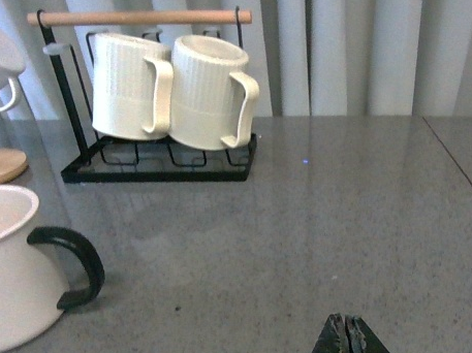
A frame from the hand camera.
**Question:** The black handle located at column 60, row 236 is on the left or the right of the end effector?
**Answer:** Left, I think.

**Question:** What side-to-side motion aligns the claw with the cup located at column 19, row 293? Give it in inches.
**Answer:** My estimate is 7.4 in to the left.

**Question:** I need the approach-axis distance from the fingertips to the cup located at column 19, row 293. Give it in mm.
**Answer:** 132 mm ahead.

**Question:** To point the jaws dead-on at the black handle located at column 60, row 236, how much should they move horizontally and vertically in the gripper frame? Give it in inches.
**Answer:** The gripper should go 6.4 in to the left and 2.6 in down.

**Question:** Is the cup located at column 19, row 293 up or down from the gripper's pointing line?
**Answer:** In the gripper frame, pointing straight at the cup located at column 19, row 293 requires the gripper to move down.

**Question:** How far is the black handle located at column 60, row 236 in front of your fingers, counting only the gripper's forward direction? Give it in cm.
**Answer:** Something like 15.2 cm.

